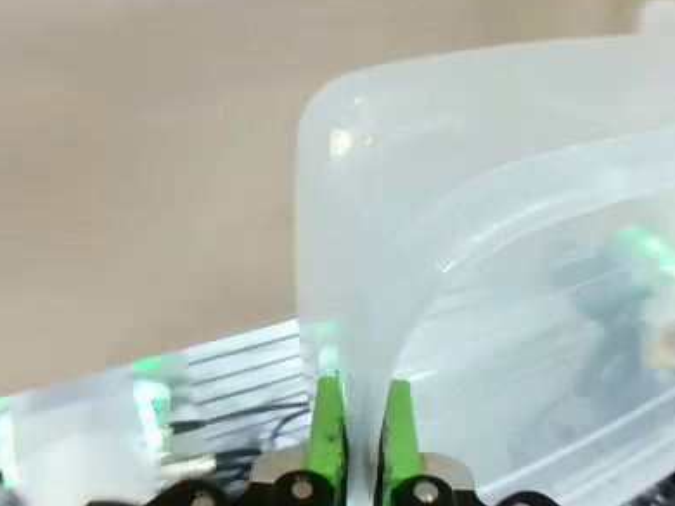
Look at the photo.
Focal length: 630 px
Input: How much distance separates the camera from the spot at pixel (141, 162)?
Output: ~35.4 cm
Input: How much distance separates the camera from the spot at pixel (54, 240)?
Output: ~35.5 cm
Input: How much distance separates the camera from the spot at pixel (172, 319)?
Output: ~42.0 cm
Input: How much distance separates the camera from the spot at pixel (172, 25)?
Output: ~32.1 cm
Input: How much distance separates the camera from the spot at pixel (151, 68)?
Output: ~32.9 cm
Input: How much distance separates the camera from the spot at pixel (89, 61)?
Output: ~31.1 cm
